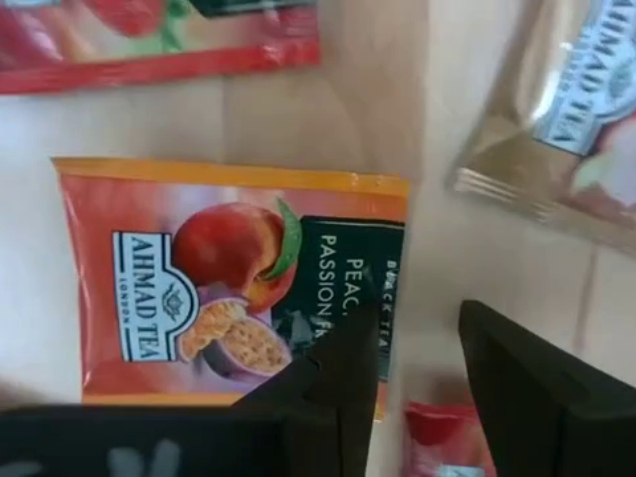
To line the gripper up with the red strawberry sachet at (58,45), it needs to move 7.3 cm to the left.
